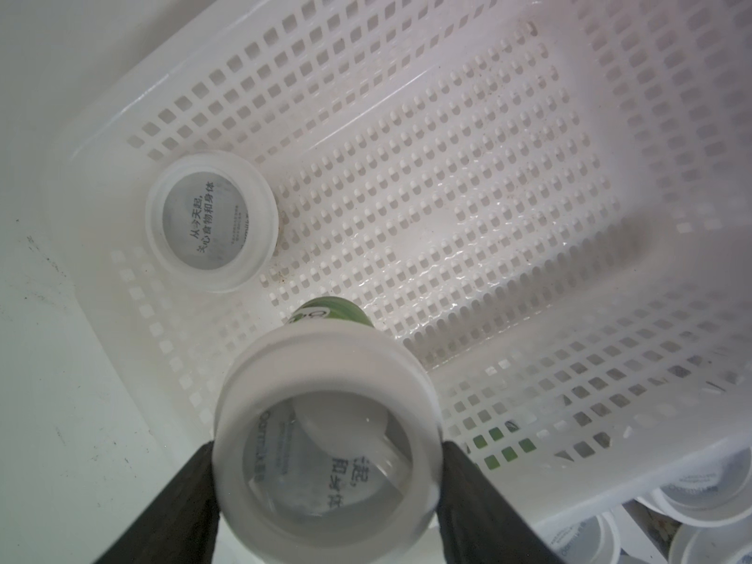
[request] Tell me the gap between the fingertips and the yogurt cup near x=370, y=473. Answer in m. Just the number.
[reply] 0.013
